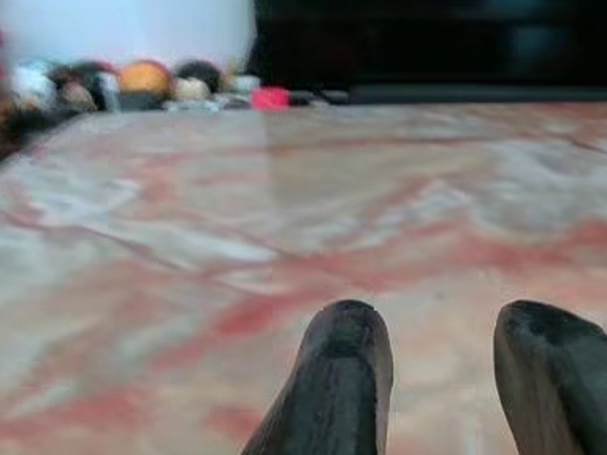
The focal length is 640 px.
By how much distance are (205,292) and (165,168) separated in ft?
0.703

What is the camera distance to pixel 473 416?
0.716 feet

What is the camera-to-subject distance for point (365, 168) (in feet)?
1.583

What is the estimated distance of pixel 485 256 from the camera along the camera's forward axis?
0.339m

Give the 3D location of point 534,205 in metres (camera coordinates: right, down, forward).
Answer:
(0.149, -0.014, 0.402)

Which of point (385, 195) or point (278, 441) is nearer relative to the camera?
point (278, 441)

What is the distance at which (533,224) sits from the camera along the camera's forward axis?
0.373m

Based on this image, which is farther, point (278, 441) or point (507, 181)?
point (507, 181)

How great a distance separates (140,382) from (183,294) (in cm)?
7.3

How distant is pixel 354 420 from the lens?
64mm

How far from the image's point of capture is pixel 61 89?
1.234m

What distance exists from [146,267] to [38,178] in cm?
20.4

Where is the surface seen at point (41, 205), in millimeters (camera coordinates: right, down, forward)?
(-176, -14, 457)

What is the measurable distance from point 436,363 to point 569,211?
7.53 inches

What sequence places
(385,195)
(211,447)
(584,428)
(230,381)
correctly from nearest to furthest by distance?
(584,428)
(211,447)
(230,381)
(385,195)

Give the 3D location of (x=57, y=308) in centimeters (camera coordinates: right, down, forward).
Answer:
(-11.7, 4.0, 31.9)

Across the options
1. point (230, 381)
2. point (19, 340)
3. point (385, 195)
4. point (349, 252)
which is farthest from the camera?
point (385, 195)

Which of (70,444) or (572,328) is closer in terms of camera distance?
(572,328)

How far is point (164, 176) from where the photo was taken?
0.497 metres

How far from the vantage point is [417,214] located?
1.301 feet

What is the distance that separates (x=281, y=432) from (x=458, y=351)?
204 millimetres

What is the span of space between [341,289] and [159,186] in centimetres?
21.0

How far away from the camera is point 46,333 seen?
0.298 m
